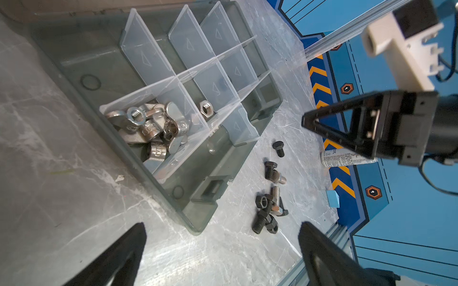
**Question:** How far is the hex nut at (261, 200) from the fingertips along the camera's axes (x right, y down, z forward)? Express x, y, z in mm as the signed offset from the fingertips to it.
**Answer:** [70, 50, 195]

**Question:** Tell me where the black screw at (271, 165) is, measured from the fingertips: x, y, z in mm, camera axes x right, y down, z forward.
**Answer:** [97, -4, 228]

